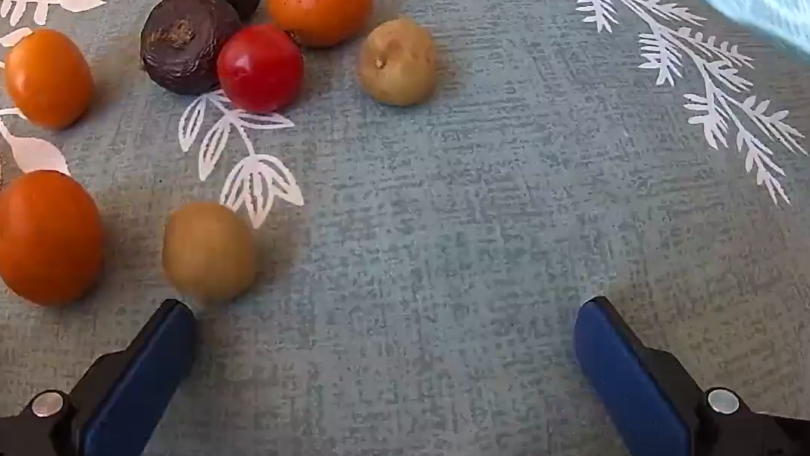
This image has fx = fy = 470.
With columns numbered from the left edge, is the column shift that would bring the red tomato at pixel [260, 68] to the centre positive or negative? positive
Suppose you stand behind the camera facing the same way. Which shoulder, left or right, is the red tomato at pixel [260, 68] farther from? right
